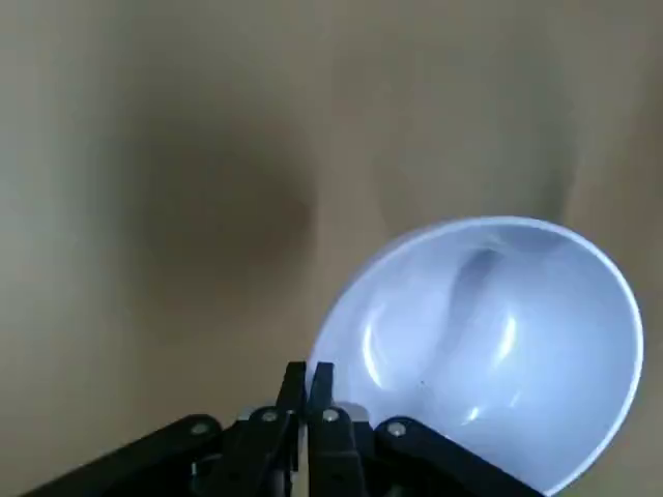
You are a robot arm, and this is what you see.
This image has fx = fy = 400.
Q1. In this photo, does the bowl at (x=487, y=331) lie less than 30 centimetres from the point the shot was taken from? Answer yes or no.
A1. yes

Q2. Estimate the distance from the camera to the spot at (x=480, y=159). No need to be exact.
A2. I'd say 28 centimetres.

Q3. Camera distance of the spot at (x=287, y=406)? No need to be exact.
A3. Maybe 12 centimetres.

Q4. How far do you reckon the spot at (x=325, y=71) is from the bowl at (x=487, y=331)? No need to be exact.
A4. Somewhere around 18 centimetres.

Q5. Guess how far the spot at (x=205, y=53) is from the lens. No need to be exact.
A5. 23 centimetres.

